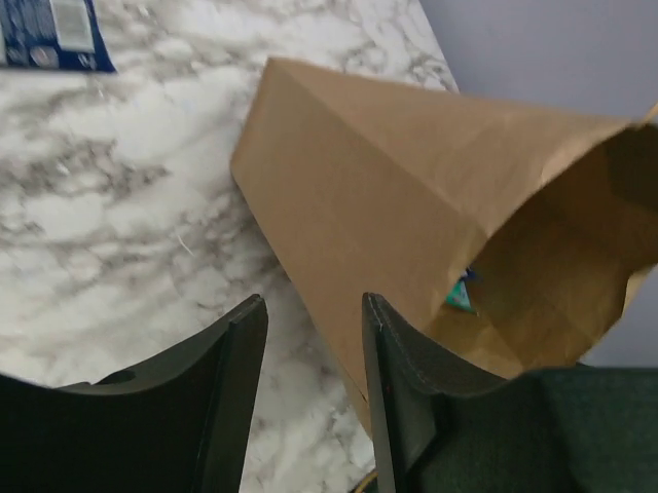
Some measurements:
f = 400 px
**Question:** which is nearer, the point at (556, 131) or the point at (357, 60)
Return JSON.
**Answer:** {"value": "point at (556, 131)"}

**Question:** which is nearer, the point at (183, 456) or the point at (328, 408)
Return JSON.
**Answer:** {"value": "point at (183, 456)"}

**Question:** which is nearer, the point at (480, 307) or the point at (416, 143)
Return JSON.
**Answer:** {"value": "point at (416, 143)"}

**Question:** What's the depth to the point at (233, 343), in millimeters? Return JSON.
**Answer:** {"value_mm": 95}

**Question:** Measure the straight-line distance from the point at (416, 143) to the point at (328, 408). (Unit: millimeters) Return JSON.
**Answer:** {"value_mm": 310}

**Question:** I'd like to know the distance between the point at (233, 343) and the point at (357, 60). (Unit: millimeters) Return JSON.
**Answer:** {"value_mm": 588}

